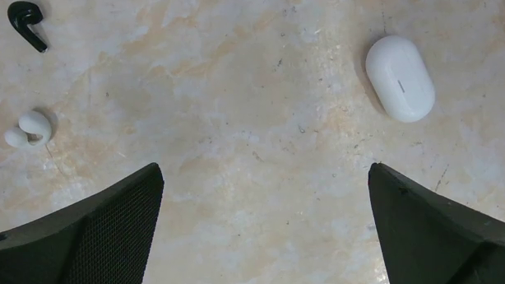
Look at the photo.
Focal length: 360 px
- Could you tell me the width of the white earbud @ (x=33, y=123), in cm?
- Roughly 2.7 centimetres.
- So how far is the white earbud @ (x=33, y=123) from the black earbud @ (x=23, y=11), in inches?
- Roughly 2.7 inches.
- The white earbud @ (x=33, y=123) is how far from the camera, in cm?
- Roughly 22.8 centimetres.
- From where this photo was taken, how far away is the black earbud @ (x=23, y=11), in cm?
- Roughly 21.4 centimetres.
